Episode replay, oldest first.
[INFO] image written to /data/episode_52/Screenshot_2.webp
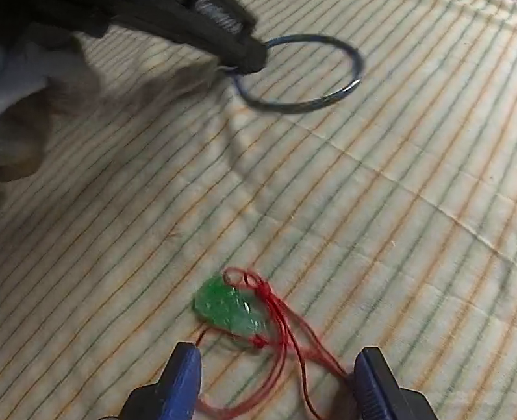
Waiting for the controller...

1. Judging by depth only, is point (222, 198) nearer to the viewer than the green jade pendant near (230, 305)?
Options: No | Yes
No
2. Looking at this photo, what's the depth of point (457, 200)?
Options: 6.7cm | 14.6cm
14.6cm
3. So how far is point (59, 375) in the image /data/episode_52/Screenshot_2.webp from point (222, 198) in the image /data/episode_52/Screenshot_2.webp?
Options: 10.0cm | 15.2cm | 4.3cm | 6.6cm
10.0cm
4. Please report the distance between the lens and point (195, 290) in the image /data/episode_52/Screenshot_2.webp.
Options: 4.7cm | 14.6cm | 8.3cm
14.6cm
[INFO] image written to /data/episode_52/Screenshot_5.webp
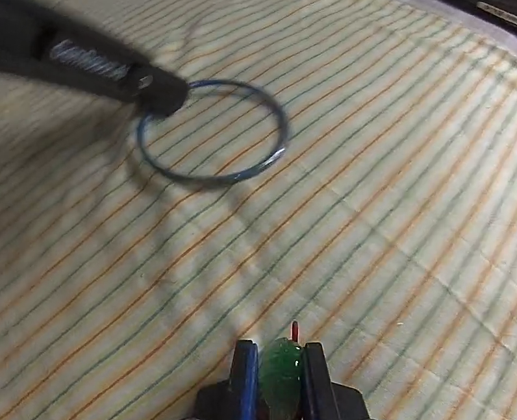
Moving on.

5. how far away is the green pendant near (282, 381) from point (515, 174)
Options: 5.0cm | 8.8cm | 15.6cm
15.6cm
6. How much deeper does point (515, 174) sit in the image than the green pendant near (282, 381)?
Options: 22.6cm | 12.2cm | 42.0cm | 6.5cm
6.5cm
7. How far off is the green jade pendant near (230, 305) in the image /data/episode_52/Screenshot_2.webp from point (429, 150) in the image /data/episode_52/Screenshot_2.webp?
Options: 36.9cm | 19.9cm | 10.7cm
10.7cm
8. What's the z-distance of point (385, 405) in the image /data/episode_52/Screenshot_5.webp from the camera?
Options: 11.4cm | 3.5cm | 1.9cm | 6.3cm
11.4cm
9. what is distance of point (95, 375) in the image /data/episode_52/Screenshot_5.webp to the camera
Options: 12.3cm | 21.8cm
12.3cm
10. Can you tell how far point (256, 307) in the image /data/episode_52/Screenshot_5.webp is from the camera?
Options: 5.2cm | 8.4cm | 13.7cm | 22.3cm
13.7cm
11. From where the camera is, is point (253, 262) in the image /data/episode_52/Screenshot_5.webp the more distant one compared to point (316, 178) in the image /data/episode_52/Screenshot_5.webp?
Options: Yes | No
No
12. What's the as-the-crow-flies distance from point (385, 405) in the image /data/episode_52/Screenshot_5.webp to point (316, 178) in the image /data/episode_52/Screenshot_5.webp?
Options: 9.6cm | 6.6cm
9.6cm
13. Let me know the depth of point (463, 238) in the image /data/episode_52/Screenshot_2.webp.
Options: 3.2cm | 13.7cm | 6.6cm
13.7cm
